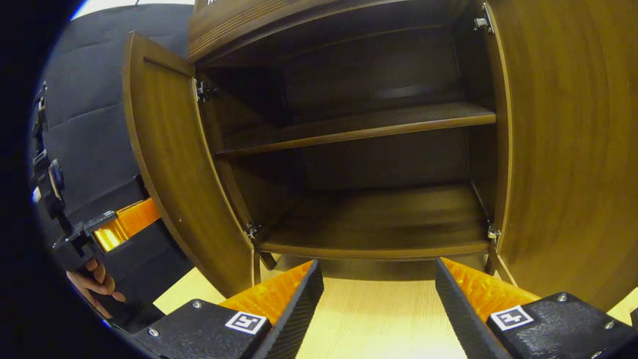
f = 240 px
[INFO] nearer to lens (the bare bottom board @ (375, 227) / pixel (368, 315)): Pixel (368, 315).
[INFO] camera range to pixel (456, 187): 57.0 centimeters.
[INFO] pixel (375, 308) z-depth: 41.8 centimeters.
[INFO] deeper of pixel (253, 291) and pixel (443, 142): Pixel (443, 142).
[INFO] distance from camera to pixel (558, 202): 13.4 centimeters.
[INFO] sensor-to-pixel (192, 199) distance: 42.1 centimeters.
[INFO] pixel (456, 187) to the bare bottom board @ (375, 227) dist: 27.5 centimeters.
